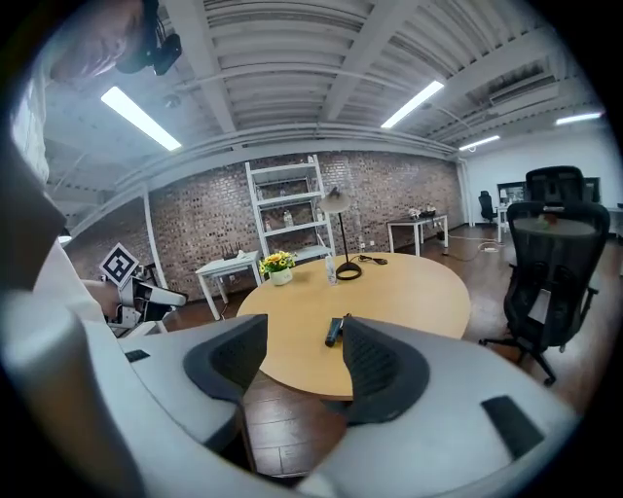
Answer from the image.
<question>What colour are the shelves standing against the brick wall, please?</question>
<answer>White</answer>
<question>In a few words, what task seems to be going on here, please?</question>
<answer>Picking up a small dark object</answer>
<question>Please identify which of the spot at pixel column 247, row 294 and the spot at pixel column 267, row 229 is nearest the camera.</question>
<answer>the spot at pixel column 267, row 229</answer>
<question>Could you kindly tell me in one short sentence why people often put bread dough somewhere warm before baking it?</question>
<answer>Warmth helps the yeast make the dough rise.</answer>
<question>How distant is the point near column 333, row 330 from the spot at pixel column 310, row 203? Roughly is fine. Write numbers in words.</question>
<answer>eight feet</answer>
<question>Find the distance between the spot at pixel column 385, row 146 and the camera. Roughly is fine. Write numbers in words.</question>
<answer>ten feet</answer>
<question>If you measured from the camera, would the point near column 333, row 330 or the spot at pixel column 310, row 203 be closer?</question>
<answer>the point near column 333, row 330</answer>
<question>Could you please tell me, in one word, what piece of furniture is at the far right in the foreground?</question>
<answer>Chair</answer>
